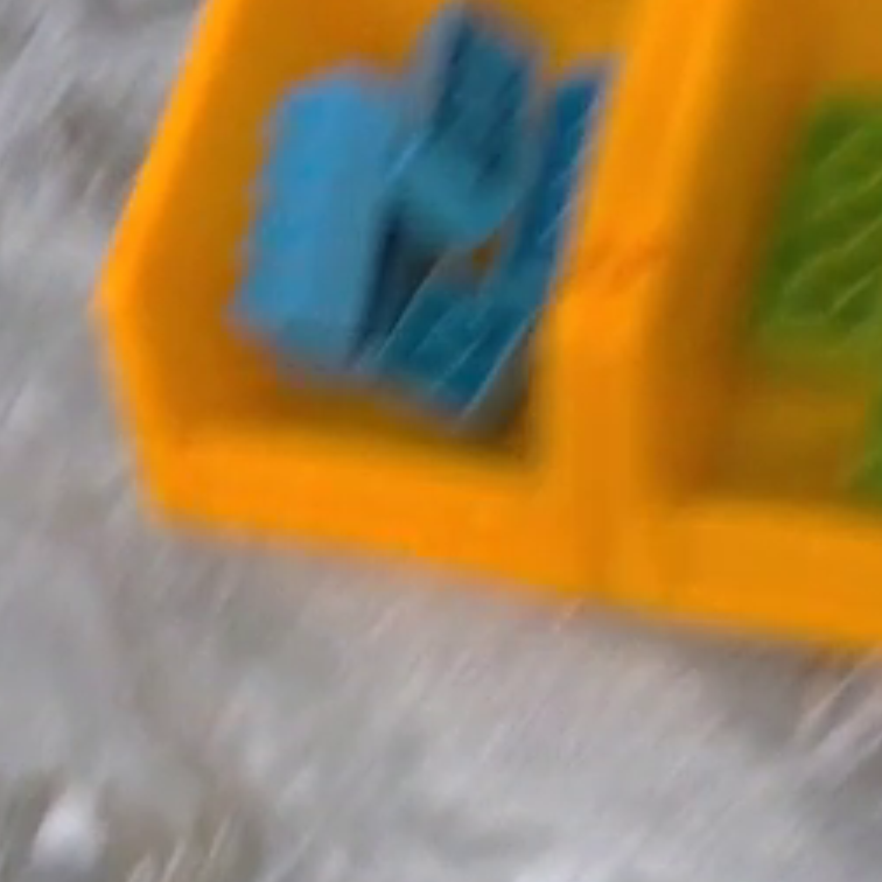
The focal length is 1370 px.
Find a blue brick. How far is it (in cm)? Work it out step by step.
Location: (306, 292)
Edge pixels: (292, 357), (354, 70)
Size in pixels = sqrt((354 - 292)^2 + (357 - 70)^2) = 294 px
Actual size: about 7.1 cm
Distance = focal length * actual size / size in pixels = 1370 * 7.1 / 294 = 33.1 cm
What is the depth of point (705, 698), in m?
0.31
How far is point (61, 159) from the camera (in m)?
0.46
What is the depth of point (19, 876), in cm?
37.2
